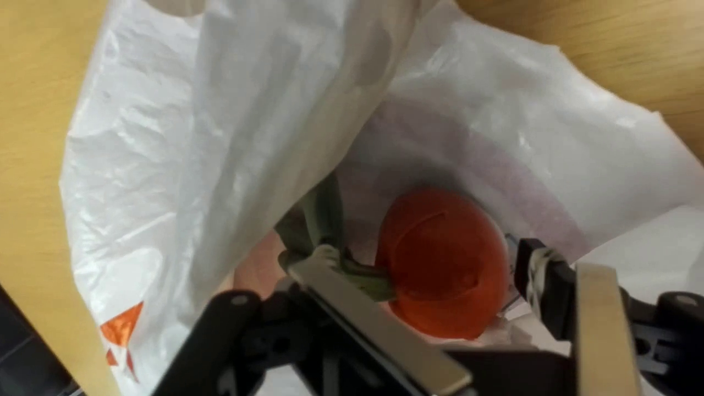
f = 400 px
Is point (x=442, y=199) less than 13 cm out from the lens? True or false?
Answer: false
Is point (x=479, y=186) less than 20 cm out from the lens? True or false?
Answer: false
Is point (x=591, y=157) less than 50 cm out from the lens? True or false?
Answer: true
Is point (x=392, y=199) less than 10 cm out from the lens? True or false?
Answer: false
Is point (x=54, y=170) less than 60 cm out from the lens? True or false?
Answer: true
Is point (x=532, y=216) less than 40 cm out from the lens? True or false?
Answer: true
